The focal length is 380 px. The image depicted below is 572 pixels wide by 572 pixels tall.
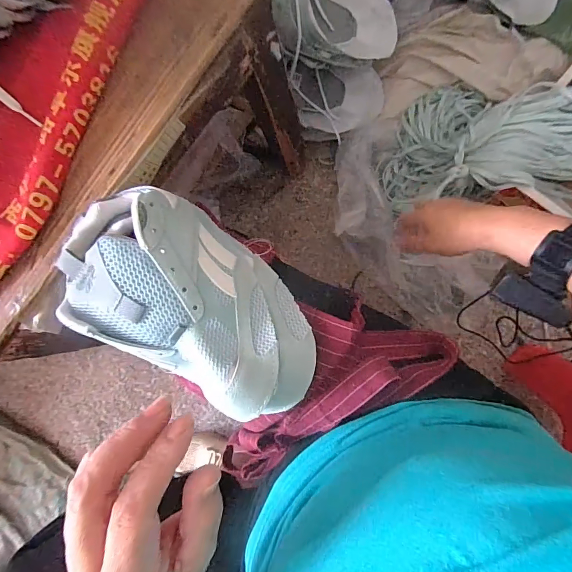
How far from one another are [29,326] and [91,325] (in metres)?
0.101

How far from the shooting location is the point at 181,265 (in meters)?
0.309

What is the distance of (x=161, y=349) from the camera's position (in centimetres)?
32.0

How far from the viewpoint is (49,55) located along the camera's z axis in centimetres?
34.0

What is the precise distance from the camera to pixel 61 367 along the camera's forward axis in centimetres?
86.1

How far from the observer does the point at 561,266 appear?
1.127 feet

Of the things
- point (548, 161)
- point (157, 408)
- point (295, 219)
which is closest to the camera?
point (157, 408)

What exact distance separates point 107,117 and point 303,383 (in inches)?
11.49

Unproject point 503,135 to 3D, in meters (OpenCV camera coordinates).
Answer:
(0.326, -0.226, 0.570)

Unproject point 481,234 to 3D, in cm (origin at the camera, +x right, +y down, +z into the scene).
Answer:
(20.6, -5.4, 40.1)

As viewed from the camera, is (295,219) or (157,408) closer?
(157,408)

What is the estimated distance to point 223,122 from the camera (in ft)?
1.907

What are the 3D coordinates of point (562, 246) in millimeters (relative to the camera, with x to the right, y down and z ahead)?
(250, -35, 344)

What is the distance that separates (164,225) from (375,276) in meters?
0.504

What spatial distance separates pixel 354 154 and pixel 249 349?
0.484m

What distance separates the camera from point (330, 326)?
33.9cm

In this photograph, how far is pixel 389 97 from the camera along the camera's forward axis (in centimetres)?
70.5

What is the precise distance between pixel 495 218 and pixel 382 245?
30.7cm

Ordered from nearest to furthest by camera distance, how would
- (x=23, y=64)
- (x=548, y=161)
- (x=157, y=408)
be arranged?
1. (x=157, y=408)
2. (x=23, y=64)
3. (x=548, y=161)

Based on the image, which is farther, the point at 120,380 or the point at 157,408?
the point at 120,380

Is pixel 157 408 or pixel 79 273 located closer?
pixel 157 408

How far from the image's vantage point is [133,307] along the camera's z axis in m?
0.302

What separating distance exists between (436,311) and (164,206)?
0.555 metres
